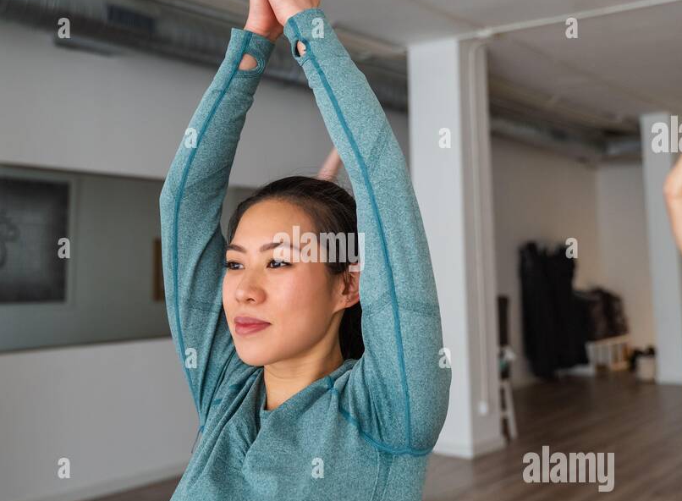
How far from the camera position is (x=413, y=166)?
542 centimetres

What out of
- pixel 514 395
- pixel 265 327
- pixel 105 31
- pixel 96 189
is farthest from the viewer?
pixel 514 395

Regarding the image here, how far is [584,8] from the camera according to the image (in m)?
4.59

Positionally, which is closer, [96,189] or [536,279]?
[96,189]

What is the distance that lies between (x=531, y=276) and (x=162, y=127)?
504 cm

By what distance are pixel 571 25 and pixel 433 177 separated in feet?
4.26

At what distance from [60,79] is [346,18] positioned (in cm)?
162

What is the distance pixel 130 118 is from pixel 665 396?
177 inches

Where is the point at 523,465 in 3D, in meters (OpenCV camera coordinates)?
(1.16, 1.37, 4.95)

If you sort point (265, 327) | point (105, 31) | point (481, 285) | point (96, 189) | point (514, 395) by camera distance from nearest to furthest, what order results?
point (265, 327) < point (105, 31) < point (96, 189) < point (481, 285) < point (514, 395)

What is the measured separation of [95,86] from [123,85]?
6.5 inches

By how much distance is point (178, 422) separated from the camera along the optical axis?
4924 mm

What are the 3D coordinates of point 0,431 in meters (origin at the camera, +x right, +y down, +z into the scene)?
(-1.79, 0.95, 4.00)

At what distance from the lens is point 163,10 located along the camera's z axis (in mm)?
4061

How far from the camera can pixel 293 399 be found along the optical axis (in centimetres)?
79

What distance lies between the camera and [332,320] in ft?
2.67

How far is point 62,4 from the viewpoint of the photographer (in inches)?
143

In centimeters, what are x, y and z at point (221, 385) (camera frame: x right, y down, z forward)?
(-14, 16, 90)

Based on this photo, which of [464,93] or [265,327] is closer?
[265,327]

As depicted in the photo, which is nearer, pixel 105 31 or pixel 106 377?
pixel 105 31

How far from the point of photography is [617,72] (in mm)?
5738

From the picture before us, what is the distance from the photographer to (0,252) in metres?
4.14

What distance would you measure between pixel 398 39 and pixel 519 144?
3784 mm
